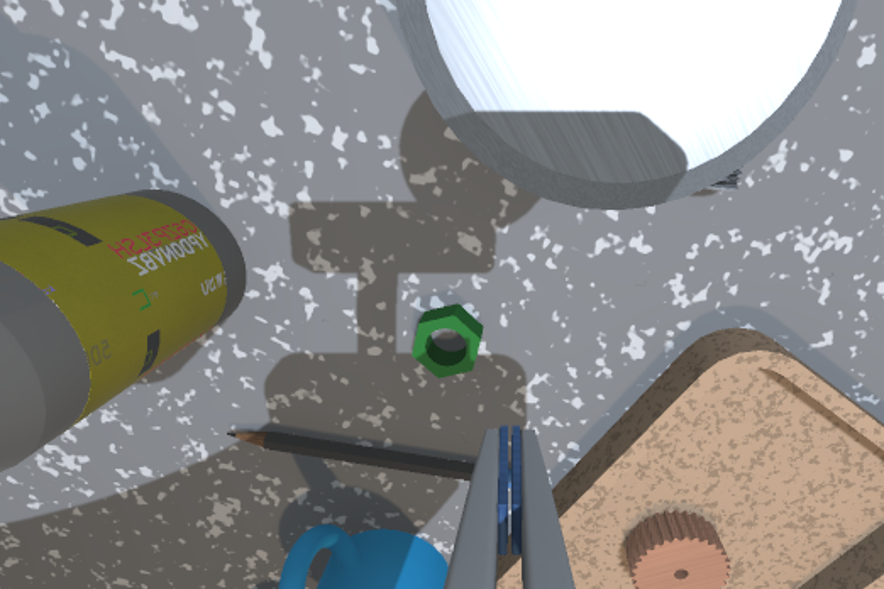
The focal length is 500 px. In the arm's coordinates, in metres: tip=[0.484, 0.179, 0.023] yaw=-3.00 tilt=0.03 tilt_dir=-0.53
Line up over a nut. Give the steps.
Nut: at (446, 357)
Going straight down, the gripper lands at: (517, 273)
Offset right in the picture ≈ -0.029 m
Offset up in the picture ≈ -0.036 m
Picture right, in the arm's axes = (cos(yaw), sin(yaw)) = (cos(-3.00), sin(-3.00)) = (-0.990, -0.141)
Picture up, in the arm's axes = (-sin(yaw), cos(yaw)) = (0.141, -0.990)
Move = offset right × picture right + offset up × picture up = -0.029 × (-0.990, -0.141) + (-0.036) × (0.141, -0.990) = (0.024, 0.040) m
New position = tip + move = (0.484, 0.179) + (0.024, 0.040) = (0.508, 0.219) m
Length of the move = √(0.024² + 0.040²) = 0.047 m
Lined up before moving (within 0.02 m)? 0.047 ≥ 0.02, so no
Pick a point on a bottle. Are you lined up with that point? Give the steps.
Bottle: at (88, 308)
Going straight down, the gripper lands at: (517, 273)
Offset right in the picture ≈ -0.112 m
Offset up in the picture ≈ 0.012 m, after correcting for the viewing angle (in raw pixels, the point is below the landing spot)
Picture right, in the arm's axes = (cos(yaw), sin(yaw)) = (cos(-3.00), sin(-3.00)) = (-0.990, -0.141)
Picture up, in the arm's axes = (-sin(yaw), cos(yaw)) = (0.141, -0.990)
Move = offset right × picture right + offset up × picture up = -0.112 × (-0.990, -0.141) + 0.012 × (0.141, -0.990) = (0.113, 0.004) m
New position = tip + move = (0.484, 0.179) + (0.113, 0.004) = (0.597, 0.183) m
Length of the move = √(0.113² + 0.004²) = 0.113 m
Lined up (within 0.02 m)? 0.113 ≥ 0.02, so no
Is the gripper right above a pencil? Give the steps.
Pencil: at (361, 454)
Going straight down, the gripper lands at: (517, 273)
Offset right in the picture ≈ -0.071 m
Offset up in the picture ≈ -0.086 m
Picture right, in the arm's axes = (cos(yaw), sin(yaw)) = (cos(-3.00), sin(-3.00)) = (-0.990, -0.141)
Picture up, in the arm's axes = (-sin(yaw), cos(yaw)) = (0.141, -0.990)
Move = offset right × picture right + offset up × picture up = -0.071 × (-0.990, -0.141) + (-0.086) × (0.141, -0.990) = (0.058, 0.095) m
New position = tip + move = (0.484, 0.179) + (0.058, 0.095) = (0.542, 0.274) m
Length of the move = √(0.058² + 0.095²) = 0.111 m
Lined up (within 0.02 m)? 0.111 ≥ 0.02, so no
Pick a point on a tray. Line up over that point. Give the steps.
Tray: at (767, 508)
Going straight down, the gripper lands at: (517, 273)
Offset right in the picture ≈ 0.125 m
Offset up in the picture ≈ -0.118 m
Picture right, in the arm's axes = (cos(yaw), sin(yaw)) = (cos(-3.00), sin(-3.00)) = (-0.990, -0.141)
Picture up, in the arm's axes = (-sin(yaw), cos(yaw)) = (0.141, -0.990)
Move = offset right × picture right + offset up × picture up = 0.125 × (-0.990, -0.141) + (-0.118) × (0.141, -0.990) = (-0.140, 0.099) m
New position = tip + move = (0.484, 0.179) + (-0.140, 0.099) = (0.344, 0.278) m
Length of the move = √((-0.140)² + 0.099²) = 0.171 m
Lined up before moving (within 0.02 m)? 0.171 ≥ 0.02, so no
